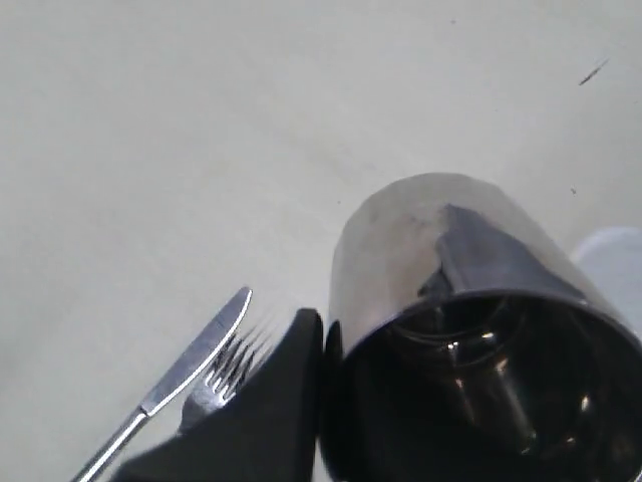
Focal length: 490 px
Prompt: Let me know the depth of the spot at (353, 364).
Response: 9.3 centimetres

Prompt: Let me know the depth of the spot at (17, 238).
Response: 35.6 centimetres

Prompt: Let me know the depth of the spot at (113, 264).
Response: 34.0 centimetres

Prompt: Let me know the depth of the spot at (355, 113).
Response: 33.5 centimetres

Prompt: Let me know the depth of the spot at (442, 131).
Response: 32.3 centimetres

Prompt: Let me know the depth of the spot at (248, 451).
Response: 6.0 centimetres

